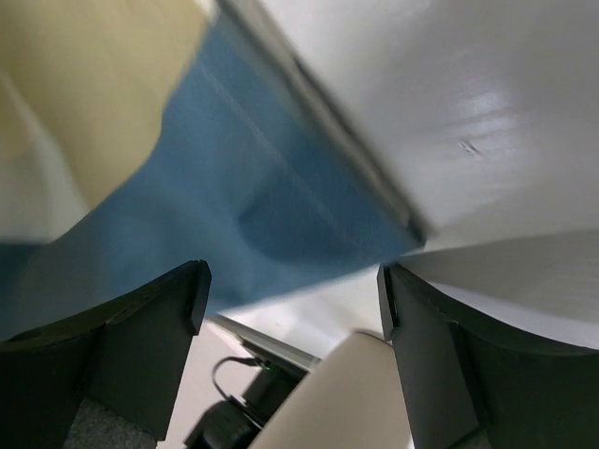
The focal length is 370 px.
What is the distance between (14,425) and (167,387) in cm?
5.8

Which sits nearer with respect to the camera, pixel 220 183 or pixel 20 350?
pixel 20 350

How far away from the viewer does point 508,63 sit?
65 mm

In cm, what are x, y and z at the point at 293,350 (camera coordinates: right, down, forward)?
(-0.7, 14.1, 41.4)

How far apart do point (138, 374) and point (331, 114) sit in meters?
0.086

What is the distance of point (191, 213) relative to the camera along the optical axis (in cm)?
18.7

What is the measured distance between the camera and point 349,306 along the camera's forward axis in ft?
0.671

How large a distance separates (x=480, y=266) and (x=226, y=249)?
12.0 centimetres

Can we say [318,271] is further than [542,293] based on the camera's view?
Yes

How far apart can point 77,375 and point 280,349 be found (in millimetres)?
390

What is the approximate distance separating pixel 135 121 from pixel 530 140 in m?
0.156

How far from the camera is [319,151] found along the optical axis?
117 millimetres

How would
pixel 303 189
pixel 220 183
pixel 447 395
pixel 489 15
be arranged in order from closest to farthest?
pixel 489 15 < pixel 447 395 < pixel 303 189 < pixel 220 183

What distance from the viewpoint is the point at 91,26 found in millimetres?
143

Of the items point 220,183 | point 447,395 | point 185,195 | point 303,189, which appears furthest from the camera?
point 185,195

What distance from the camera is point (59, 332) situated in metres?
0.078

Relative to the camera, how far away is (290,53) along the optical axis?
96 mm

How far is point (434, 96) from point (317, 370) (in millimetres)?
186

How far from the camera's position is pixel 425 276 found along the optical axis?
0.134 meters

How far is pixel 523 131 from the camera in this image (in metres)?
0.072

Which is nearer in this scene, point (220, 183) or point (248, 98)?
point (248, 98)

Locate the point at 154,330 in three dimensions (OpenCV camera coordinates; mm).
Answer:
(-41, 30, 105)

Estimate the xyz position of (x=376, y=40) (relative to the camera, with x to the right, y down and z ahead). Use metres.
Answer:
(0.016, -0.039, 0.077)
